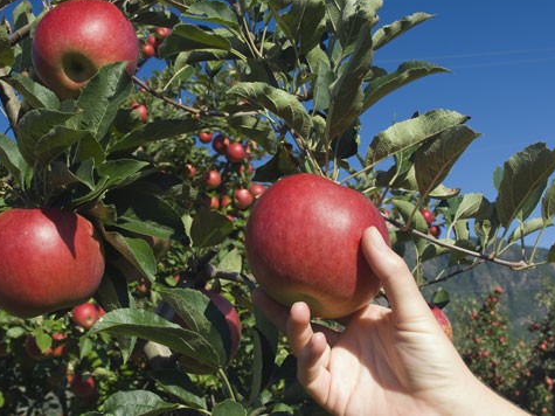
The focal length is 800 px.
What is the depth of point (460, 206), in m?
0.627
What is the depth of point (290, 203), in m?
0.448
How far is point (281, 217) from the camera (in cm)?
44.7
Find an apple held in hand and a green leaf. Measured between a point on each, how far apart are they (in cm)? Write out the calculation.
Apple held in hand: at (313, 244), depth ~ 43.6 cm
Green leaf: at (157, 332), depth ~ 48.5 cm
Offset in the image plane ~ 10.8 cm
Depth offset = 48.5 - 43.6 = 4.9 cm
Distance = sqrt(offset in the image plane**2 + depth offset**2) = sqrt(10.8**2 + 4.9**2) = 11.9 cm
